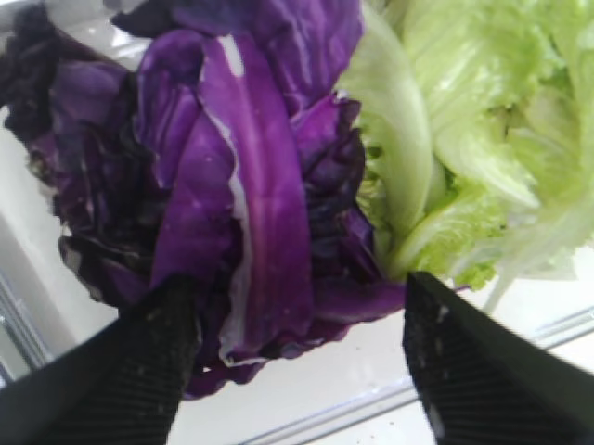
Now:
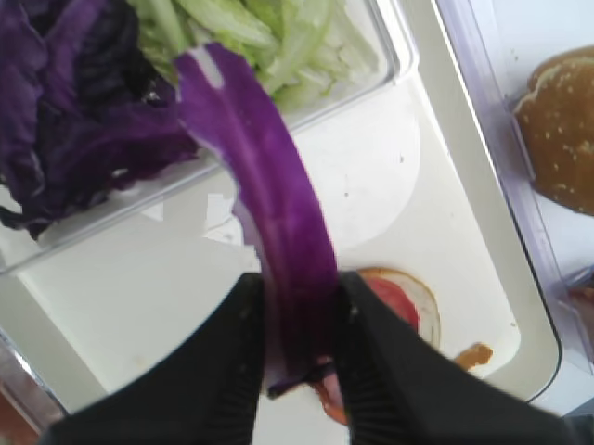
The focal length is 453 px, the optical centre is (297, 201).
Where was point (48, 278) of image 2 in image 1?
hidden
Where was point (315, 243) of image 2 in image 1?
moved
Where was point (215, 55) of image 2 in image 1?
moved
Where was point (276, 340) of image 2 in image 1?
moved
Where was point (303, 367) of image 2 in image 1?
moved
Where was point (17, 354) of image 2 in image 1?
out of view
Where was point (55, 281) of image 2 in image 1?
hidden
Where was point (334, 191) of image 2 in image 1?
hidden
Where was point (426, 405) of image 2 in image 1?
on the gripper
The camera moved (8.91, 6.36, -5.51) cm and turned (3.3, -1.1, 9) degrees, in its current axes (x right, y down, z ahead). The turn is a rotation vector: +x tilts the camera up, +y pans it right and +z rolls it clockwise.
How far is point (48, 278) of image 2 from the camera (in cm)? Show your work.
Match in image 1: hidden, so can't triangulate
Depth ≈ 23.3 cm
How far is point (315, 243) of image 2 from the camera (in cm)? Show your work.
Match in image 1: it moved, so can't triangulate
Depth ≈ 10.5 cm
